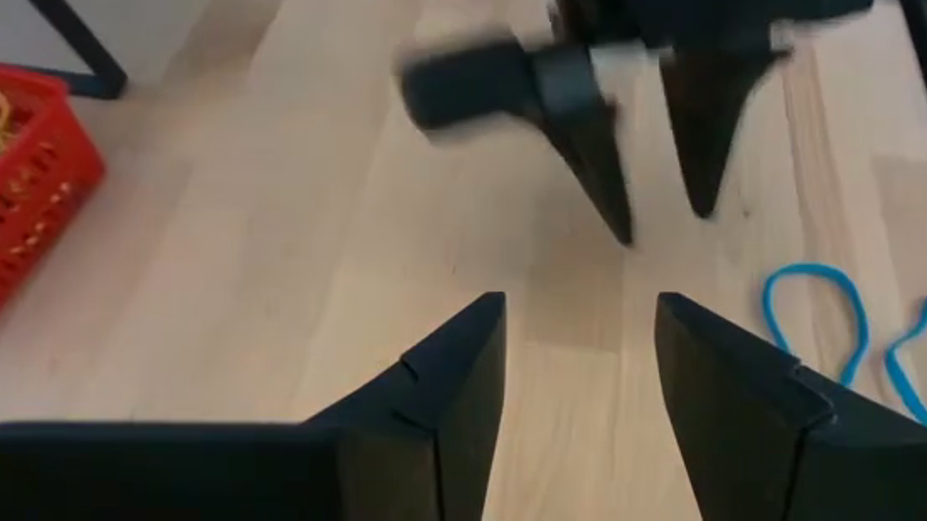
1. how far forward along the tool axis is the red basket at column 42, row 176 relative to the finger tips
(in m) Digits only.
0.144
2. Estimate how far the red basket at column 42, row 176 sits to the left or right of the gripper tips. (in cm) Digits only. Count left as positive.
23.5
